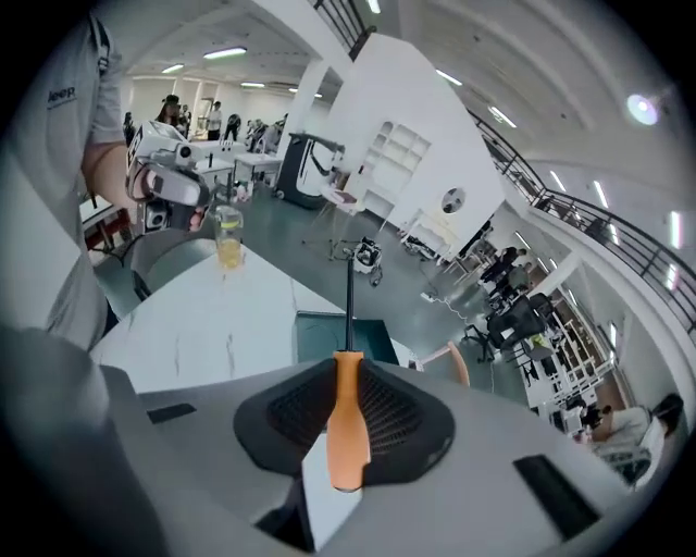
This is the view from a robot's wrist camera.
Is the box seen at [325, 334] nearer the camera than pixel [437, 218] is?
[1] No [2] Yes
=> 2
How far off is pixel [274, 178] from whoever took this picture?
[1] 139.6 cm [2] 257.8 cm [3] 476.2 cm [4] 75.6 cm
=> 2
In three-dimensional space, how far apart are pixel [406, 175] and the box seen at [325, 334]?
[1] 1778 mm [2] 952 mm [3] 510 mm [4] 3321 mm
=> 4
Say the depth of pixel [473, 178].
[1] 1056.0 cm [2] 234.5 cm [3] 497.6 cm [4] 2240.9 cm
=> 2
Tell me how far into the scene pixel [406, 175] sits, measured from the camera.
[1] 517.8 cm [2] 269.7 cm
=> 2
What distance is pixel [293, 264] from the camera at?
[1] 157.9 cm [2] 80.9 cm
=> 1
